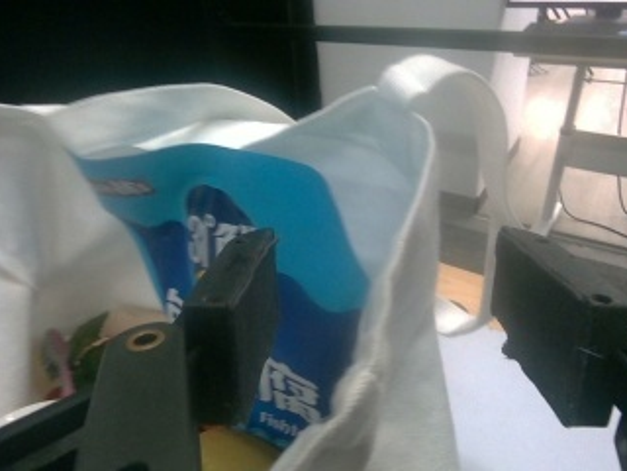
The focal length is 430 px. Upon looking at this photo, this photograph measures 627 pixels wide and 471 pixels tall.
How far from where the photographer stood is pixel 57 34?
3.574 feet

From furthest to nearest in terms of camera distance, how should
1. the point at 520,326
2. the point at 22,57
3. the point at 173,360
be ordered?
the point at 22,57, the point at 520,326, the point at 173,360

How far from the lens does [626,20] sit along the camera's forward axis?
1208 millimetres

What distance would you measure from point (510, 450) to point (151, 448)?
329 millimetres

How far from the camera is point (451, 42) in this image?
102.9 cm

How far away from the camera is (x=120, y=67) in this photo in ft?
4.053

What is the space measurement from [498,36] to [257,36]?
3.075 ft

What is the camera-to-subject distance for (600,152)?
4.672 ft

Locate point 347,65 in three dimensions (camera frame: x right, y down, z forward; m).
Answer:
(0.145, -0.701, 1.752)

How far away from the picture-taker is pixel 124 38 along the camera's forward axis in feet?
4.010

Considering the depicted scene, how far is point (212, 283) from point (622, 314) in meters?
0.071

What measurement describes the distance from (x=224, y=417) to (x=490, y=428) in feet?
1.014

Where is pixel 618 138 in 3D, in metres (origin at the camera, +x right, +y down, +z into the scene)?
(1.045, -0.333, 1.372)

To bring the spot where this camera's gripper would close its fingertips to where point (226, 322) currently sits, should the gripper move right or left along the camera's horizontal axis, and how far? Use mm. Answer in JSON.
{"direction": "left", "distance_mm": 33}

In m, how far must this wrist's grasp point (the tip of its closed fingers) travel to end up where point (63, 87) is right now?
1.271

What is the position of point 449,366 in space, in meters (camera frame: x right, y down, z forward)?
(0.123, 0.117, 0.373)

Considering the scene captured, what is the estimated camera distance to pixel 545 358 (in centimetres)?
8.0

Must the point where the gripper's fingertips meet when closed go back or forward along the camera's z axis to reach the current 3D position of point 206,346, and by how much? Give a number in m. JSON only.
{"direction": "back", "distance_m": 0.036}

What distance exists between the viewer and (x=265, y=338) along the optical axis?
3.67 inches

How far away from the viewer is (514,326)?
9.1cm

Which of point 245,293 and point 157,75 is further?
point 157,75

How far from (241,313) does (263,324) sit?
0.015m

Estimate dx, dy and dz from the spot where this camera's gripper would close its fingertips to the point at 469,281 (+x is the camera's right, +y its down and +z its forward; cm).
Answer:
(16.9, 4.7, 38.6)

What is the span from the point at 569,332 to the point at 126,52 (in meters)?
1.401

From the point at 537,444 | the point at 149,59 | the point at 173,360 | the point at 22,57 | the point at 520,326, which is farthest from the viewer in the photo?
the point at 149,59

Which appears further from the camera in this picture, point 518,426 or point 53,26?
point 53,26
